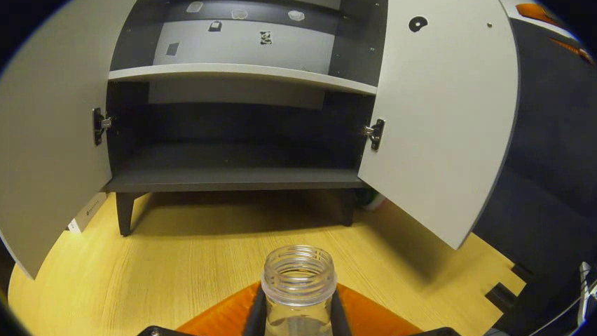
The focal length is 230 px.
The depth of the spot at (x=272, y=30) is 0.508m.
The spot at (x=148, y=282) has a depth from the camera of 0.233m.
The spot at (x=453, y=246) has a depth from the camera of 0.208m.
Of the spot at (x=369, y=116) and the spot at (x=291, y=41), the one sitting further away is the spot at (x=291, y=41).
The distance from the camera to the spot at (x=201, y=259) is 0.304m.
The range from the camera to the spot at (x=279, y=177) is 0.353m.
